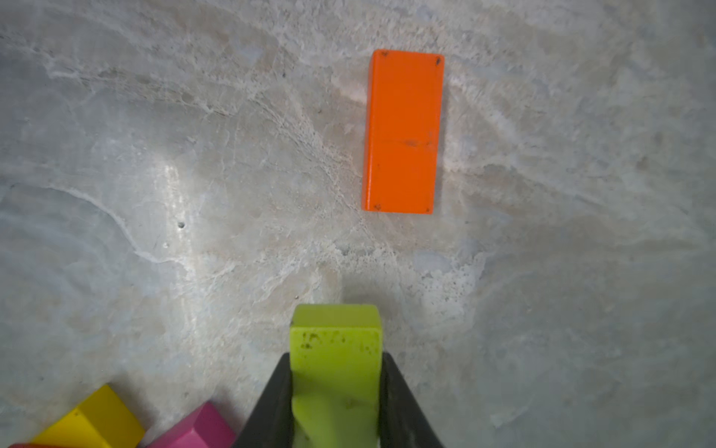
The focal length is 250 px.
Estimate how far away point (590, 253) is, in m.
0.130
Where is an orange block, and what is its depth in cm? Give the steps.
Location: (406, 75)
Edges: (366, 129), (439, 134)
Span in the image = √((439 - 366)² + (134 - 129)²) = 73 px
True span ≈ 3.1 cm
Depth = focal length × true span / span in the image = 250 × 3.1 / 73 = 10.6 cm
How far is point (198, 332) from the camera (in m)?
0.120
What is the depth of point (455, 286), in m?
0.126
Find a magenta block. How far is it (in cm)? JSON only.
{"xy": [202, 430], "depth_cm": 11.2}
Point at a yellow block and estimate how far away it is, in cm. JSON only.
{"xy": [100, 423], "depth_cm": 10.9}
